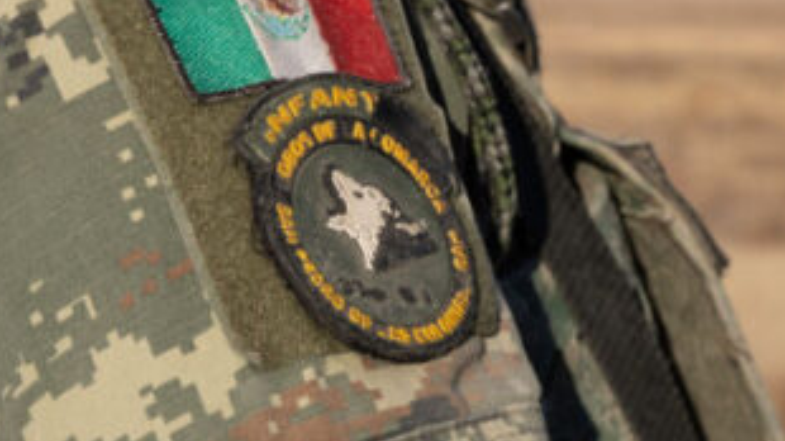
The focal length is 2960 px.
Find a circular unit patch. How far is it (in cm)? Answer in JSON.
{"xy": [360, 219], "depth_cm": 80.1}
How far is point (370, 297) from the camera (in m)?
0.79
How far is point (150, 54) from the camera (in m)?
0.81
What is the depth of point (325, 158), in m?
0.80
